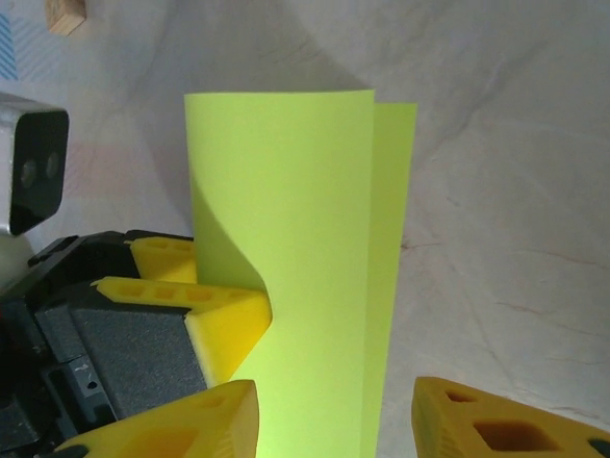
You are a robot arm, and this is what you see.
Along the camera's viewing axis, the creased lime-green paper sheet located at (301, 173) is 6 inches out.
To line up with the creased lime-green paper sheet, the gripper must shift left.
